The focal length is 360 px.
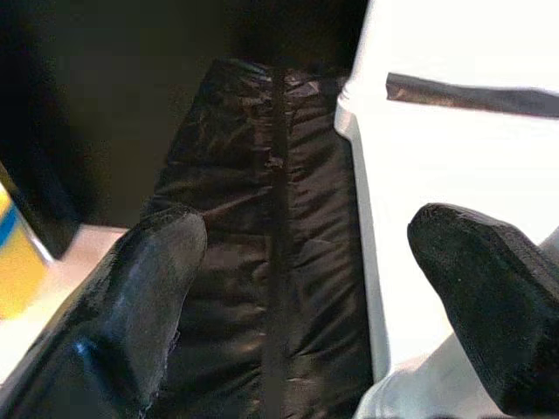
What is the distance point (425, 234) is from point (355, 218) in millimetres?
196

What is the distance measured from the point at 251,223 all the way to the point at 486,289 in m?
0.216

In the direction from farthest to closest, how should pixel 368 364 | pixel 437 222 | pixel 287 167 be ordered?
pixel 287 167 > pixel 368 364 > pixel 437 222

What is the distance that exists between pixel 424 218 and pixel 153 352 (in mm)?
77

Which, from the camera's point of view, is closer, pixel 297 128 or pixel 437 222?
pixel 437 222

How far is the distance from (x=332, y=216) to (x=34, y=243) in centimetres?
80.2

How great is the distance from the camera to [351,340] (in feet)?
0.708

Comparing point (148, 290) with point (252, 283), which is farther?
point (252, 283)

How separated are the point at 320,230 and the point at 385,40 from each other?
0.213 meters

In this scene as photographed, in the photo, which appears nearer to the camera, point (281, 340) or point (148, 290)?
point (148, 290)

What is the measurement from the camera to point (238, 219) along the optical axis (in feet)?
0.916

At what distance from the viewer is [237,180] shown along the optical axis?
317 millimetres

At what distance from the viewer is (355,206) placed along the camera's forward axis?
1.001 ft

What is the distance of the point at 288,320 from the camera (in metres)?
0.222

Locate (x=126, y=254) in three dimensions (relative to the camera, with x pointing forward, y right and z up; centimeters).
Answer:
(6.8, -3.1, -0.8)

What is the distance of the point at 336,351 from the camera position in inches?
8.30

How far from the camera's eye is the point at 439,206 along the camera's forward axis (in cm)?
9.5

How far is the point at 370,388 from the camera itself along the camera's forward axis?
0.198 m

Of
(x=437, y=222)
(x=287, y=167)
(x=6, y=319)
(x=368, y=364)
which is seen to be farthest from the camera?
(x=6, y=319)

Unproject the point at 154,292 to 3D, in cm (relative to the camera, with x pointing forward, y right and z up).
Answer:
(7.1, -2.6, -1.6)

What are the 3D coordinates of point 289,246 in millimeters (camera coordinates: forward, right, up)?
(264, 4, -25)

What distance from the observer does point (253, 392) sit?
193 mm

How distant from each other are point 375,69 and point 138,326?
0.369 m
